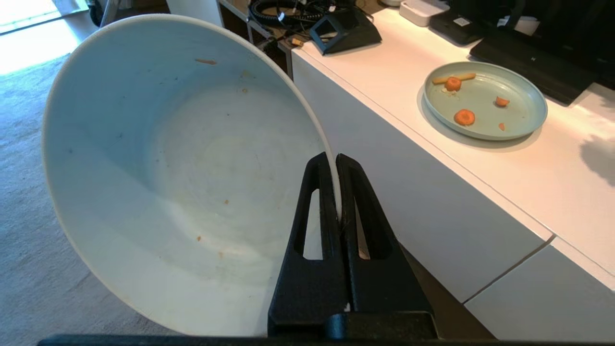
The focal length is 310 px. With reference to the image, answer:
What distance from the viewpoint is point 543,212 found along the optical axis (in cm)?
41.9

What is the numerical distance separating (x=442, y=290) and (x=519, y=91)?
0.486 metres

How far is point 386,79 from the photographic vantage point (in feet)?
1.973

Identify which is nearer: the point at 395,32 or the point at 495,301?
the point at 495,301

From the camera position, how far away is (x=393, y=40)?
68.0 centimetres

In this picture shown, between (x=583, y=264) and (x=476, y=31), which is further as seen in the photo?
(x=476, y=31)

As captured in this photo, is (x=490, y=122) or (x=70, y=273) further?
(x=70, y=273)

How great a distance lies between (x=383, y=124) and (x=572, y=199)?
0.959 ft

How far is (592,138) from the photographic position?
1.623 ft

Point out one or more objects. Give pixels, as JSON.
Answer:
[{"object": "dish", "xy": [168, 168]}]

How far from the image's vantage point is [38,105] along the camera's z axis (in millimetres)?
1228

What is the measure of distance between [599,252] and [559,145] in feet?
0.594

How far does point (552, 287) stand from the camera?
1.378 ft

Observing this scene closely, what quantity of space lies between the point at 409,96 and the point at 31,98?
1488 mm

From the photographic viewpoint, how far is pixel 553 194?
1.429 ft

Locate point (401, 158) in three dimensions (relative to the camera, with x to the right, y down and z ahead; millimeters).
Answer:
(166, -28, 550)

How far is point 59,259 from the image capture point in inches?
32.46

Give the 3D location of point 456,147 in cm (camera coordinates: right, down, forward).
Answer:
(23.7, -4.3, 49.3)
